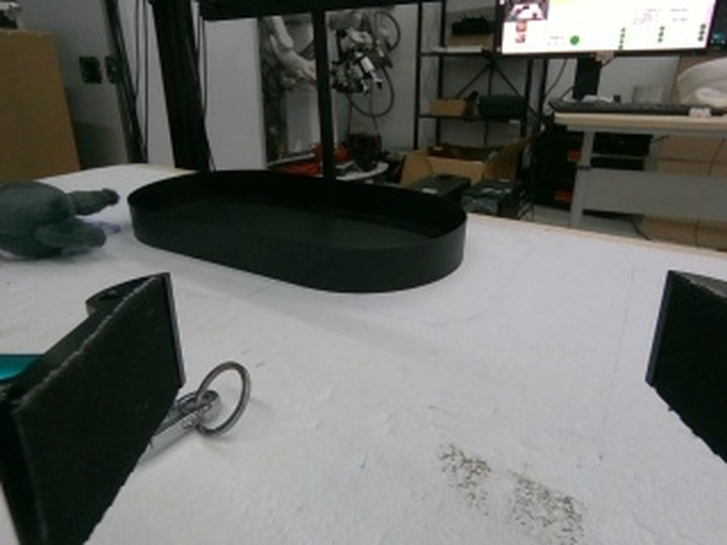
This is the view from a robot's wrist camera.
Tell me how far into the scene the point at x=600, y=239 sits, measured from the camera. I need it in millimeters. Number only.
401
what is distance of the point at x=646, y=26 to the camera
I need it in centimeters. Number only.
143.6
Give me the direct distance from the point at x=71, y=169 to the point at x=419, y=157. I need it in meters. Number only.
1.725
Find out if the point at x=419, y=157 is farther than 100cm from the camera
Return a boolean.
true
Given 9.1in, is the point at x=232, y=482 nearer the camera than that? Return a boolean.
true
